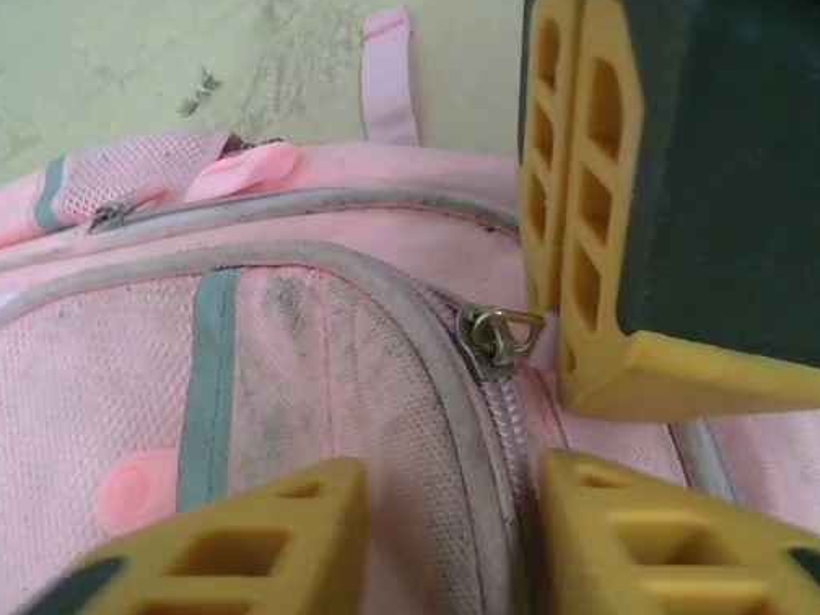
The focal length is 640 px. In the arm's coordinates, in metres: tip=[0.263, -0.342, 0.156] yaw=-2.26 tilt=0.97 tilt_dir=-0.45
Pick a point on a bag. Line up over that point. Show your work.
Bag: pixel (223, 313)
Going straight down, the gripper lands at: (447, 479)
Error right in the image ≈ -0.039 m
Error up in the image ≈ 0.028 m
Image right, in the arm's axes = (cos(yaw), sin(yaw)) = (cos(-2.26), sin(-2.26)) = (-0.636, -0.772)
Image up, in the arm's axes = (-sin(yaw), cos(yaw)) = (0.772, -0.636)
Move = error right * image right + error up * image up = -0.039 * (-0.636, -0.772) + 0.028 * (0.772, -0.636) = (0.046, 0.012) m
New position = tip + move = (0.263, -0.342) + (0.046, 0.012) = (0.309, -0.330) m
Distance to move = sqrt(0.046^2 + 0.012^2) = 0.048 m
Lined up already (within 0.02 m)? 0.048 >= 0.02, so no
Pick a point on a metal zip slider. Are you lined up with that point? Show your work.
Metal zip slider: pixel (487, 337)
Going straight down, the gripper lands at: (447, 479)
Error right in the image ≈ 0.009 m
Error up in the image ≈ 0.019 m
Image right, in the arm's axes = (cos(yaw), sin(yaw)) = (cos(-2.26), sin(-2.26)) = (-0.636, -0.772)
Image up, in the arm's axes = (-sin(yaw), cos(yaw)) = (0.772, -0.636)
Move = error right * image right + error up * image up = 0.009 * (-0.636, -0.772) + 0.019 * (0.772, -0.636) = (0.009, -0.019) m
New position = tip + move = (0.263, -0.342) + (0.009, -0.019) = (0.272, -0.361) m
Distance to move = sqrt(0.009^2 + (-0.019)^2) = 0.021 m
Lined up (within 0.02 m)? 0.021 >= 0.02, so no
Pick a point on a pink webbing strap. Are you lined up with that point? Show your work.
Pink webbing strap: pixel (389, 117)
Going straight down, the gripper lands at: (447, 479)
Error right in the image ≈ -0.074 m
Error up in the image ≈ 0.185 m
Image right, in the arm's axes = (cos(yaw), sin(yaw)) = (cos(-2.26), sin(-2.26)) = (-0.636, -0.772)
Image up, in the arm's axes = (-sin(yaw), cos(yaw)) = (0.772, -0.636)
Move = error right * image right + error up * image up = -0.074 * (-0.636, -0.772) + 0.185 * (0.772, -0.636) = (0.190, -0.061) m
New position = tip + move = (0.263, -0.342) + (0.190, -0.061) = (0.453, -0.403) m
Distance to move = sqrt(0.190^2 + (-0.061)^2) = 0.200 m
Lined up (within 0.02 m)? 0.200 >= 0.02, so no
